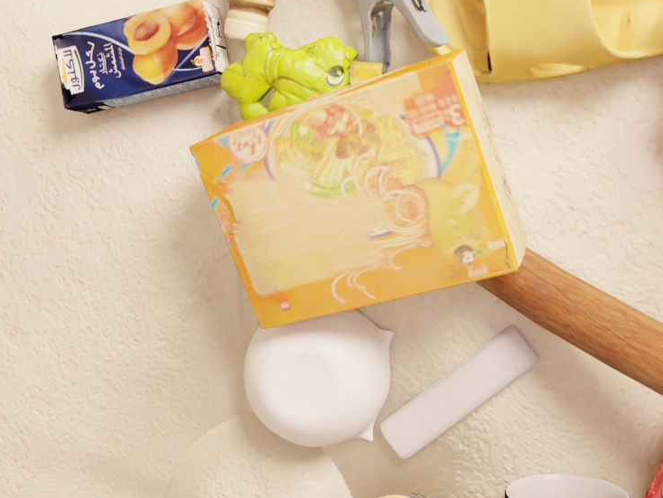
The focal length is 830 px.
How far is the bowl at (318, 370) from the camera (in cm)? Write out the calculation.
Endpoints: (243, 379), (390, 379)
Actual size ≈ 11.0 cm
Size in the image = 390 - 243 = 147 px
Distance = focal length * actual size / size in the image = 830 * 11.0 / 147 = 62.1 cm
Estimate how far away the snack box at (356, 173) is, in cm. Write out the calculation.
Endpoints: (228, 247), (498, 158)
Actual size ≈ 20.0 cm
Size in the image = sqrt((498 - 228)^2 + (247 - 158)^2) = 284 px
Distance = focal length * actual size / size in the image = 830 * 20.0 / 284 = 58.5 cm
